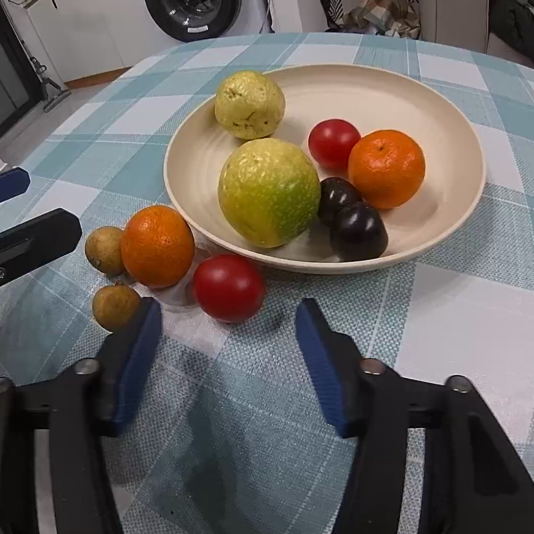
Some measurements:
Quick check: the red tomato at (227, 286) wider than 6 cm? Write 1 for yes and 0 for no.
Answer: 0
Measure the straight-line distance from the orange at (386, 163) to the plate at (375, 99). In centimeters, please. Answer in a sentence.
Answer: The orange at (386, 163) and the plate at (375, 99) are 11.5 cm apart.
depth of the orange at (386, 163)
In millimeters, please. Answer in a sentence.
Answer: The orange at (386, 163) has a depth from the camera of 128 mm.
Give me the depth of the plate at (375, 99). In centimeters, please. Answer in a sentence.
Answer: In this image, the depth of the plate at (375, 99) is roughly 20.8 cm.
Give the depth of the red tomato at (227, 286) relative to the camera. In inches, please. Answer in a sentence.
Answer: The camera is separated from the red tomato at (227, 286) by 4.8 in.
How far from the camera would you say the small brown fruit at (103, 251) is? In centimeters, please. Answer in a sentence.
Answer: Relative to the camera, the small brown fruit at (103, 251) sits at a depth of 15.8 cm.
